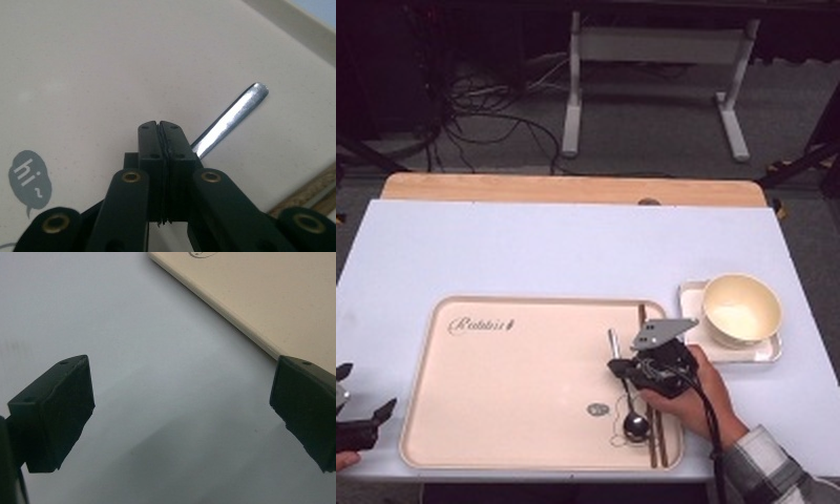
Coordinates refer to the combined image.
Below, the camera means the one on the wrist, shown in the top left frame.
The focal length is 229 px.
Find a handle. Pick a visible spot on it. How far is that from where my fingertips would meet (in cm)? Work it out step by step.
Where the fingertips would meet: pixel (156, 143), depth ≈ 11.2 cm
Handle: pixel (230, 118), depth ≈ 12.0 cm
Forward = object depth - fingertip depth = 12.0 - 11.2 = 0.8 cm
Right of the fingertips ≈ 4.0 cm
Down from the fingertips ≈ -1.3 cm
Distance = √(forward² + right² + down²) = √(0.8² + 4.0² + (-1.3)²) = 4.3 cm
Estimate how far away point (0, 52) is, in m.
0.15
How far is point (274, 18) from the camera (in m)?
0.15
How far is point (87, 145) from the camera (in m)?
0.12
